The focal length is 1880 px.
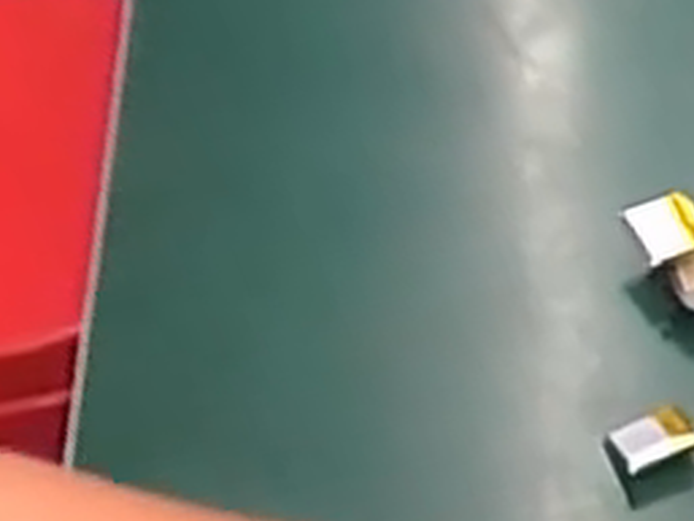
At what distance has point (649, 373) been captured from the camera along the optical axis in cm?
50.4

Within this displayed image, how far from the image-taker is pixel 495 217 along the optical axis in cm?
54.5

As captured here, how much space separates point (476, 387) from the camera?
0.507m

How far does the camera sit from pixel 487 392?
507mm

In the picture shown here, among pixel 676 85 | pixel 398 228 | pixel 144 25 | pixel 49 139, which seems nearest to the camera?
pixel 398 228

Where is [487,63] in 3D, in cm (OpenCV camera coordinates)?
(4.4, -6.1, 58.2)

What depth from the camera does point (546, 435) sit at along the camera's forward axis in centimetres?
49.3

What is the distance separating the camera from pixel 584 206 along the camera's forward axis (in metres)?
0.541

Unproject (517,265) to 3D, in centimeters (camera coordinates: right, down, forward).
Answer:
(4.8, 0.2, 53.2)

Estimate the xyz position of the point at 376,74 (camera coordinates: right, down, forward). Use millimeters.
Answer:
(10, -58, 593)

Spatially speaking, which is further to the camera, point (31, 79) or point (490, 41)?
point (31, 79)

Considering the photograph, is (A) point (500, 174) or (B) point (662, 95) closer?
(A) point (500, 174)

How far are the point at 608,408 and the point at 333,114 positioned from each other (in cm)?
14.4

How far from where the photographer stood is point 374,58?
599 millimetres

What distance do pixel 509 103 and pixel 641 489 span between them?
5.66 inches

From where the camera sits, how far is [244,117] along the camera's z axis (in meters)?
0.587

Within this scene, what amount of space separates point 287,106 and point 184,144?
0.111ft

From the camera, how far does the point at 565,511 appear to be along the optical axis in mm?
482

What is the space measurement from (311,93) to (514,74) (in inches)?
2.52

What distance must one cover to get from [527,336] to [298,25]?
0.503 feet

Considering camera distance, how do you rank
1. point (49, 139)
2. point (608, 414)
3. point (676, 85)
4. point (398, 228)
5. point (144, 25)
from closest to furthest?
1. point (608, 414)
2. point (398, 228)
3. point (144, 25)
4. point (676, 85)
5. point (49, 139)

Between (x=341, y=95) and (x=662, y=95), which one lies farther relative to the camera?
(x=662, y=95)

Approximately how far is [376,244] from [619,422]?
9.7 cm
